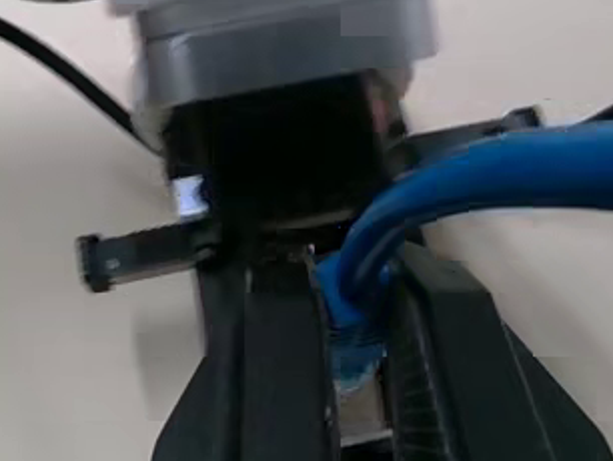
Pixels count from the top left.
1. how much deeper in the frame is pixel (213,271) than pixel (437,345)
I'd say 83 millimeters.
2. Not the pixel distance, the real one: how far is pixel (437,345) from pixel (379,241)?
My estimate is 12 millimeters.
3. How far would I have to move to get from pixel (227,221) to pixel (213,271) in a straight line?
My estimate is 12 millimeters.
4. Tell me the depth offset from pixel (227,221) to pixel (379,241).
Roughly -71 millimeters.
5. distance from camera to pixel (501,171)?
65 millimeters.
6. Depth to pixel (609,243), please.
Looks like 248 millimeters.
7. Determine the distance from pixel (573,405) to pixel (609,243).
Straight line: 191 millimeters.
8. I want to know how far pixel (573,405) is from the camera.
Looks like 71 millimeters.
